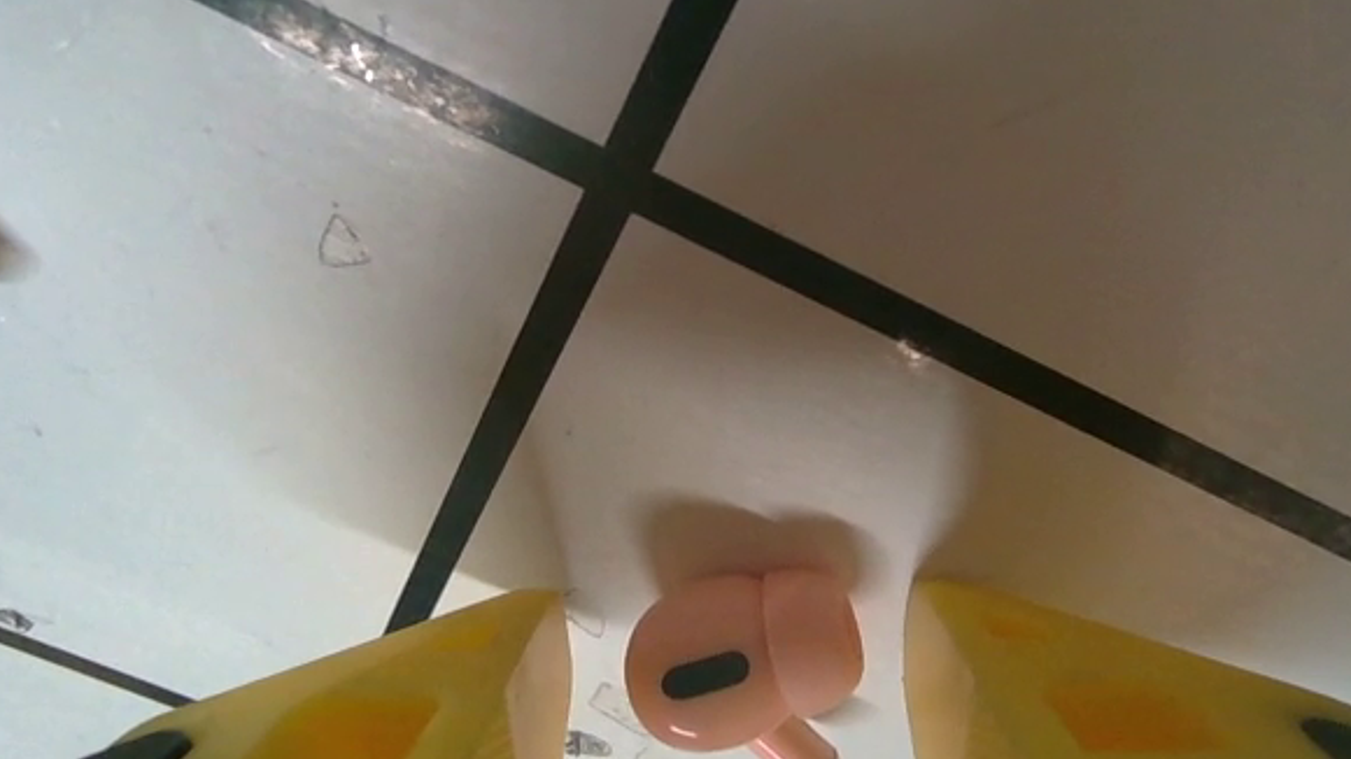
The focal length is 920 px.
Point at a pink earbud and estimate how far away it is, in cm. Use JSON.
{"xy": [737, 657], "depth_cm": 8.4}
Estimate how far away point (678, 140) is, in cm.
6.7
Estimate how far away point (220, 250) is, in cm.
7.8
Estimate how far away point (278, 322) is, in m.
0.081
